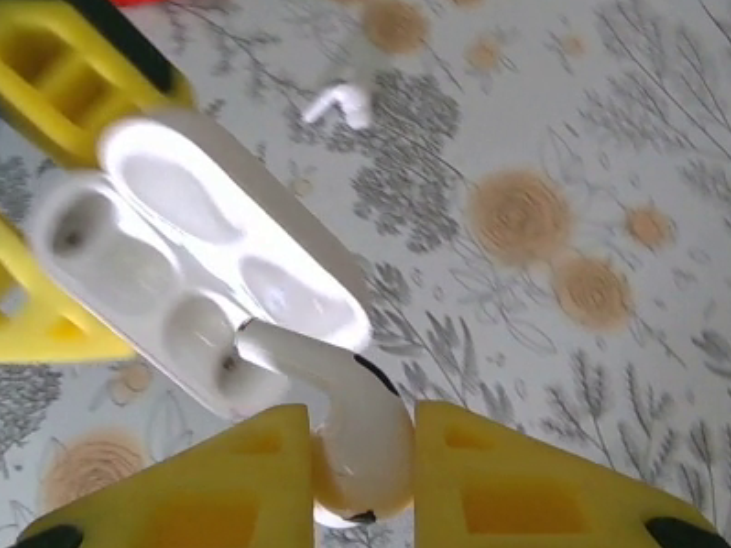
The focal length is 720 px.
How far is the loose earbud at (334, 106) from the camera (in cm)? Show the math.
True size ≈ 2.7 cm
Endpoints: (308, 106), (370, 106)
Size in the image = 370 − 308 = 62 px
Depth = focal length × true size / size in the image = 720 × 2.7 / 62 = 31.4 cm
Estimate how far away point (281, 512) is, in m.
0.066
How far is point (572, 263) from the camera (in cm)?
29.2
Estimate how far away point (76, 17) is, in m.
0.129
